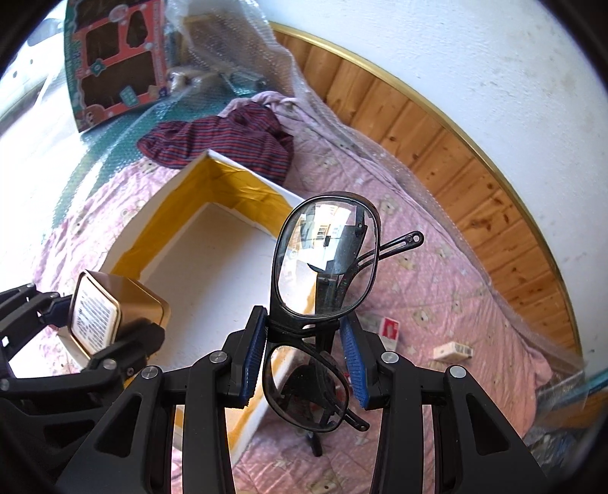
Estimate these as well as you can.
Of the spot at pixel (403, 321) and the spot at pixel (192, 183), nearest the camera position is the spot at pixel (192, 183).
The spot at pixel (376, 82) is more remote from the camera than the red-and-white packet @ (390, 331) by 65 mm.
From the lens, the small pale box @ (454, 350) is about 342 mm away.
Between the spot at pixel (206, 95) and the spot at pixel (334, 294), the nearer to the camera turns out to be the spot at pixel (334, 294).
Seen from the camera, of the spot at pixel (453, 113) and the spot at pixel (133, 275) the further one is the spot at pixel (453, 113).
